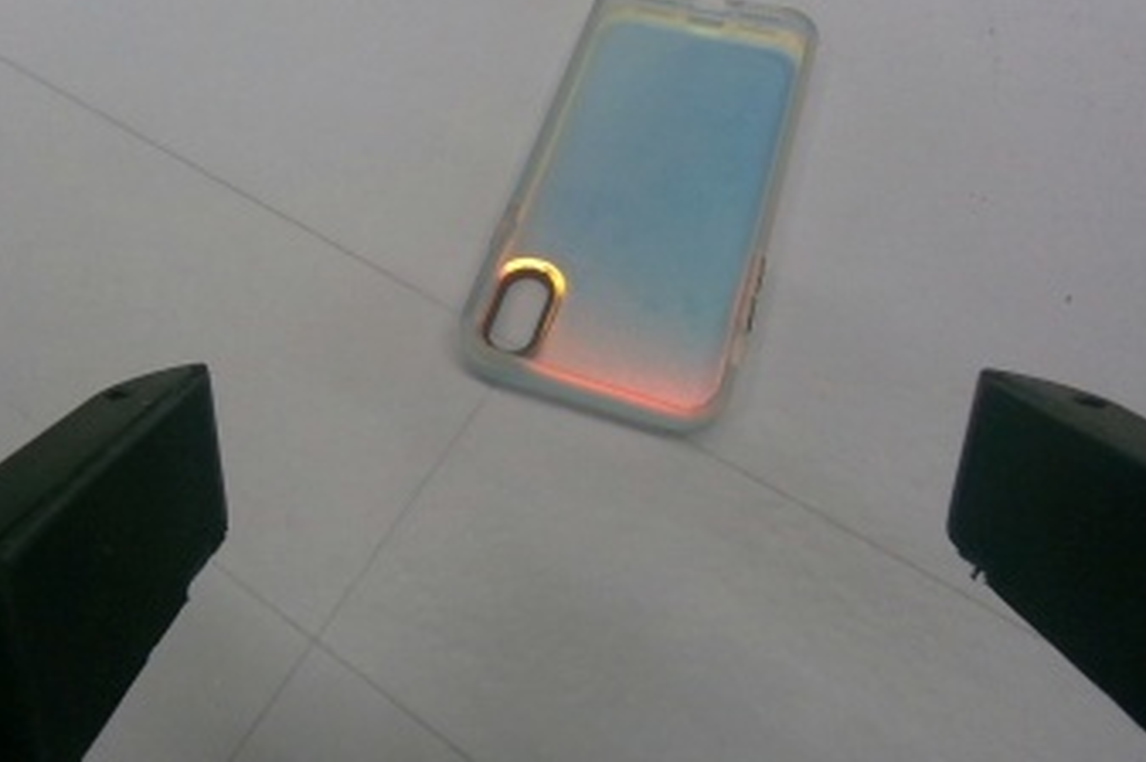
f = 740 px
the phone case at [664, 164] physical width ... 78 mm
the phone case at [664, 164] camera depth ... 234 mm
